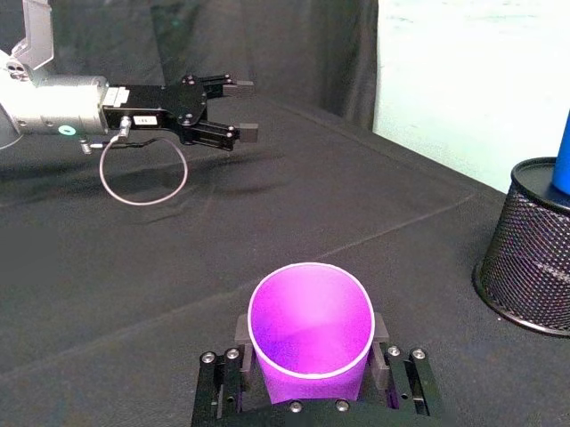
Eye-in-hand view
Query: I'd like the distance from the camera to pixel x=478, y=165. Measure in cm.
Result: Looks like 72 centimeters.
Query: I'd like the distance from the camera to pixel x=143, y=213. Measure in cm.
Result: Looks like 39 centimeters.
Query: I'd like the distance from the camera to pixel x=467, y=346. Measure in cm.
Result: Looks like 24 centimeters.
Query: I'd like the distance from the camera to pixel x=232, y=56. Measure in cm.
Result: Looks like 77 centimeters.
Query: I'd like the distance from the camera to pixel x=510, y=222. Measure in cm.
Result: Looks like 24 centimeters.
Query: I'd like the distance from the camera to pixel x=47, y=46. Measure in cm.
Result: Looks like 28 centimeters.
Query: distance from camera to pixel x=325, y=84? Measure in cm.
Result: I'd say 89 centimeters.
